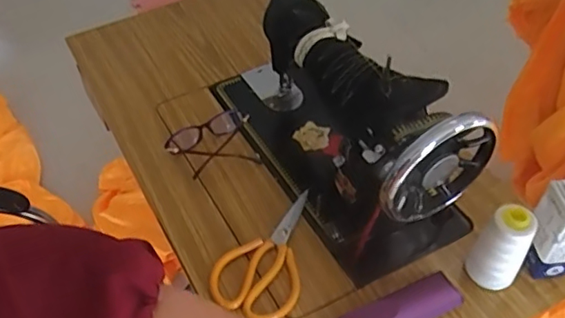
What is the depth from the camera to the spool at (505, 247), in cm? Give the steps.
Edge pixels: (524, 206), (478, 286)
Actual span across the line of sight ~ 10.3 cm
Span in pixels = sqrt((524 - 478)**2 + (286 - 206)**2) = 92 px
Focal length ~ 550 px
Distance = focal length * actual span / span in pixels = 550 * 10.3 / 92 = 61.6 cm
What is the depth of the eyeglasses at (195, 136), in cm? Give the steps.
Edge pixels: (165, 144), (248, 120)
Actual span across the line of sight ~ 12.3 cm
Span in pixels = sqrt((248 - 165)**2 + (144 - 120)**2) = 86 px
Distance = focal length * actual span / span in pixels = 550 * 12.3 / 86 = 78.7 cm
